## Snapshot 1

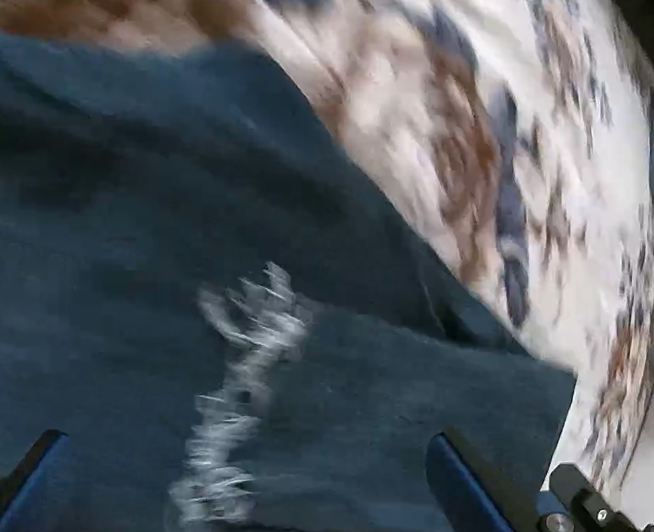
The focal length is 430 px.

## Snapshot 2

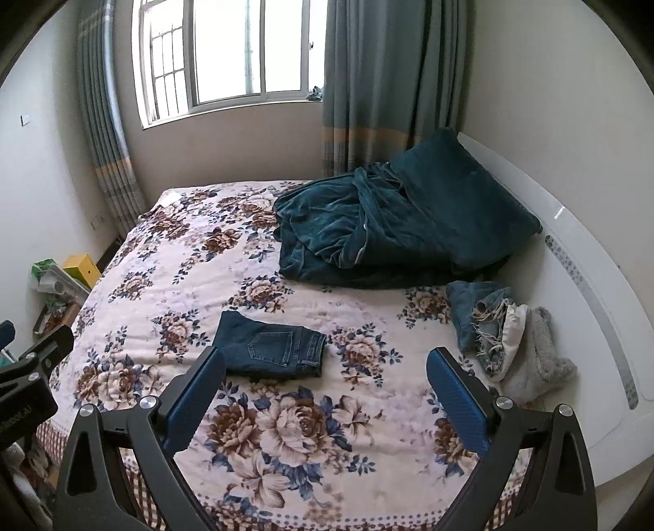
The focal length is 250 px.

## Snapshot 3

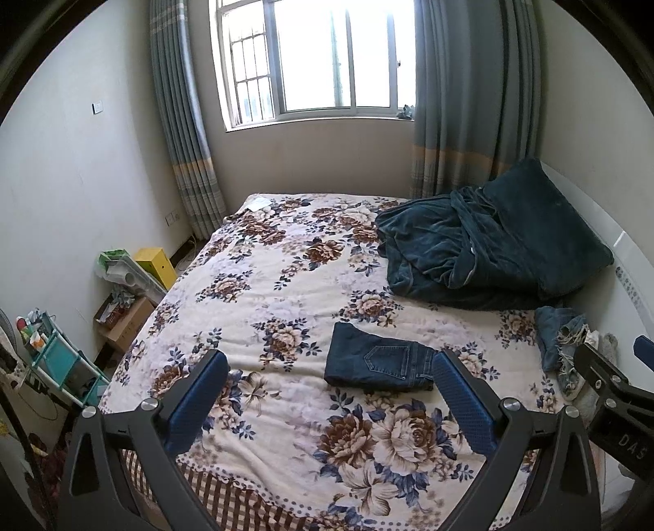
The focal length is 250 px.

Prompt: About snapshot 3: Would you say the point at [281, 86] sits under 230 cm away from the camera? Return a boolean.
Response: True

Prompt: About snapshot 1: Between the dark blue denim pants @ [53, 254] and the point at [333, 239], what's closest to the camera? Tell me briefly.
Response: The dark blue denim pants @ [53, 254], it seems.

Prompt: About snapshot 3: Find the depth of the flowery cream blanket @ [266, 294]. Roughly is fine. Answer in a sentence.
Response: The camera is 93 cm from the flowery cream blanket @ [266, 294].

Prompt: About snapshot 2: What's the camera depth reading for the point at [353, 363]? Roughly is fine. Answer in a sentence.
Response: The depth is 68 cm.

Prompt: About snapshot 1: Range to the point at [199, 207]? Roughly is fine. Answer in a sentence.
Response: I'd say 17 cm.

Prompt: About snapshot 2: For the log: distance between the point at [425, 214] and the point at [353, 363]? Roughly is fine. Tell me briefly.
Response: Somewhere around 62 cm.

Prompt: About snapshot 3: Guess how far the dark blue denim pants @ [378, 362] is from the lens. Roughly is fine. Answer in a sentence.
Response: The dark blue denim pants @ [378, 362] sit about 67 cm away.

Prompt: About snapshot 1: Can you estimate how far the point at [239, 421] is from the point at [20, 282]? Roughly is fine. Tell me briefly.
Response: approx 11 cm

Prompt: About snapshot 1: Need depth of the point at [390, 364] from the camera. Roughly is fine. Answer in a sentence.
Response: The point at [390, 364] sits about 22 cm away.

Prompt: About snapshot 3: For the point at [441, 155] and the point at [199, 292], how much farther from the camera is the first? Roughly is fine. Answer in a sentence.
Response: The point at [441, 155] is farther by 34 cm.

